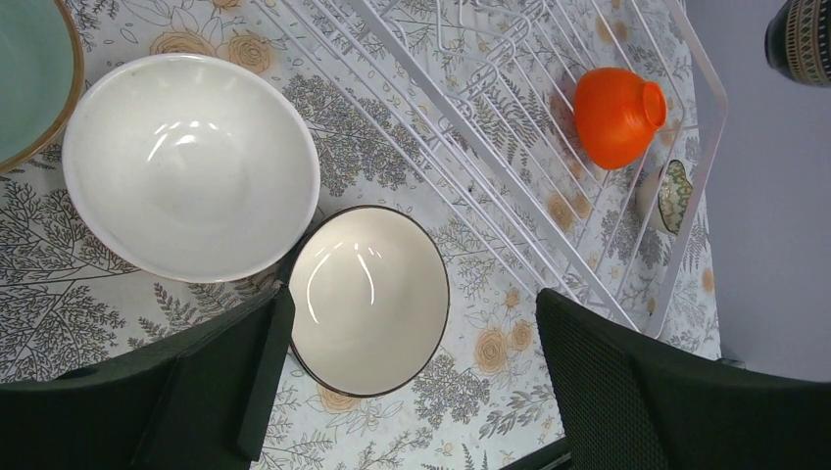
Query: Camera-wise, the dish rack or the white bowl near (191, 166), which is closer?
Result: the white bowl
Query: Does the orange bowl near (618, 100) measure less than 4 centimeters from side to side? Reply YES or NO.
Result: NO
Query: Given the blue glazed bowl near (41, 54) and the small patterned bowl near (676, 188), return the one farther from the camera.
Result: the small patterned bowl
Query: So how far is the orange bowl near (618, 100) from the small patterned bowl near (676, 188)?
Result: 20.6 centimeters
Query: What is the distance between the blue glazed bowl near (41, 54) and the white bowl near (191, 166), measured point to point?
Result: 8.1 centimeters
